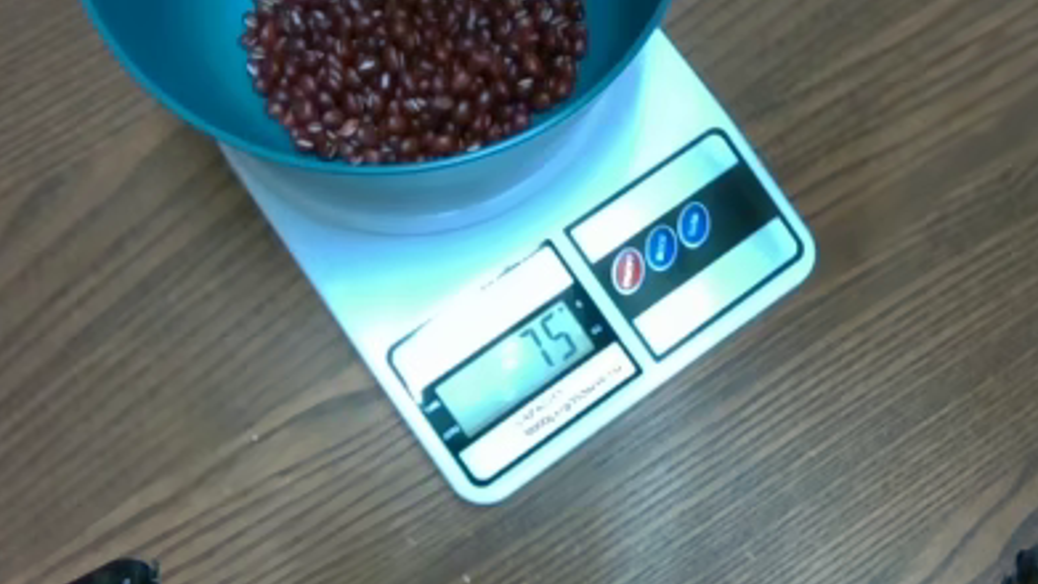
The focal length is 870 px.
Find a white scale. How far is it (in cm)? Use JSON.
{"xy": [524, 317], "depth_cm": 29.4}
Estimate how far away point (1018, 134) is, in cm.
33.9
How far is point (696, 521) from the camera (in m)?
0.303
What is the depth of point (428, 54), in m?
0.276
